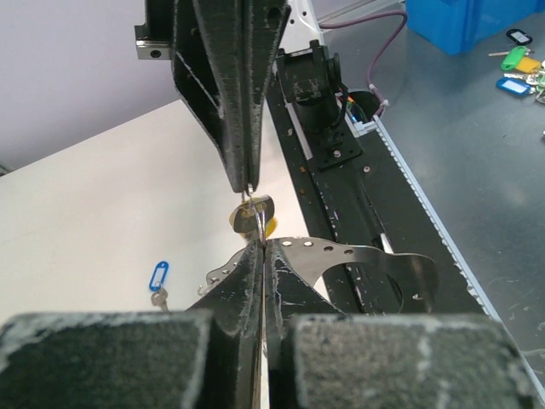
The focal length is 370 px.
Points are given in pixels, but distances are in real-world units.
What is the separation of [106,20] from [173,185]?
0.365m

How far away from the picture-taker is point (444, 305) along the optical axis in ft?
1.322

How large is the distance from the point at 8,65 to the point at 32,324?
36.27 inches

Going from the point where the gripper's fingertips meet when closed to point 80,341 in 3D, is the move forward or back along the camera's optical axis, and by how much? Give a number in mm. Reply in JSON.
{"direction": "back", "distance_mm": 117}

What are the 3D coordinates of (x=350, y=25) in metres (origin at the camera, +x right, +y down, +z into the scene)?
(0.160, -0.368, 0.754)

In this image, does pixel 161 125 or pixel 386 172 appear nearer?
pixel 386 172

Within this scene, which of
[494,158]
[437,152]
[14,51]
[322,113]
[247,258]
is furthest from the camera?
[14,51]

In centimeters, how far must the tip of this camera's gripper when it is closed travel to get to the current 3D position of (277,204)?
41.2

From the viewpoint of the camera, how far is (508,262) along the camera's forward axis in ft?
1.336

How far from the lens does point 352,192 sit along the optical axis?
523mm

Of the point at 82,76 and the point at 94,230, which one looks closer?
the point at 94,230

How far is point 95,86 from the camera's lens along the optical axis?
809mm

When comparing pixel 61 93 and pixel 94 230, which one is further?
pixel 61 93

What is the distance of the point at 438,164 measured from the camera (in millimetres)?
505

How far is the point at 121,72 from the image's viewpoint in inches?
31.46

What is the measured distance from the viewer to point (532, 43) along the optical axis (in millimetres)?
571

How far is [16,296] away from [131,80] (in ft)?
1.626

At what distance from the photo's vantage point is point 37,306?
23.61 inches

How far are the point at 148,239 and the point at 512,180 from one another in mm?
534

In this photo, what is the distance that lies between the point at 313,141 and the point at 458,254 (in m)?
0.276

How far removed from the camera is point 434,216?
0.466 metres

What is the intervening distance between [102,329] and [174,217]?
23.55 inches

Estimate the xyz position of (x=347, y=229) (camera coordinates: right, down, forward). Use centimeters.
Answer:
(10.1, 3.4, 49.3)

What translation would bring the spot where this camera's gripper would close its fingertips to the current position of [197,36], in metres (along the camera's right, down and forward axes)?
(-0.034, -0.102, 0.033)

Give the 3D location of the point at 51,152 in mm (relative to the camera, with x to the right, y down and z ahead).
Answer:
(-560, -130, 915)

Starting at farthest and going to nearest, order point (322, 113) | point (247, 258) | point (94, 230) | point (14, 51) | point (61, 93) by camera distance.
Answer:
point (61, 93)
point (14, 51)
point (94, 230)
point (322, 113)
point (247, 258)

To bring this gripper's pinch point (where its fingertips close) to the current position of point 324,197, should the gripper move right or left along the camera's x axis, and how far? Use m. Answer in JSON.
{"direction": "right", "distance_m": 0.078}
